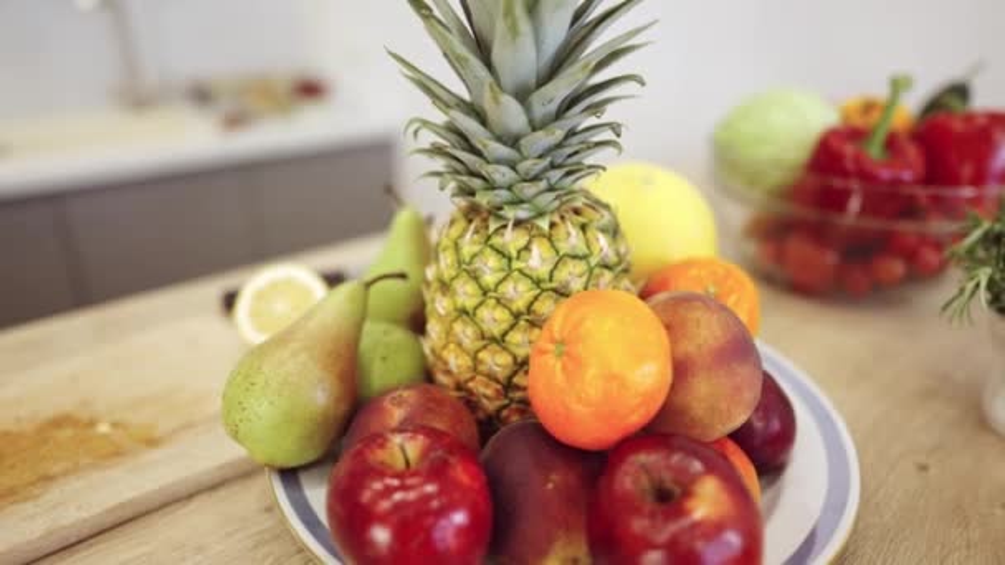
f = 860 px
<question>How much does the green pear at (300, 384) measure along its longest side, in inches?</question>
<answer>4.4 in</answer>
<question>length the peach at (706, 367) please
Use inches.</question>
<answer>2.8 in</answer>
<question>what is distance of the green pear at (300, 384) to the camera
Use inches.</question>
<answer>17.4 in</answer>
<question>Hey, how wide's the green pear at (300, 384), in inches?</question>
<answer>2.4 in</answer>
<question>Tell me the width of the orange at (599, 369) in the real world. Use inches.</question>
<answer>2.9 in</answer>
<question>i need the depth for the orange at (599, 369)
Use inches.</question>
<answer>15.3 in</answer>
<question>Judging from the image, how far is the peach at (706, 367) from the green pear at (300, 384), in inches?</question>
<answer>8.1 in</answer>
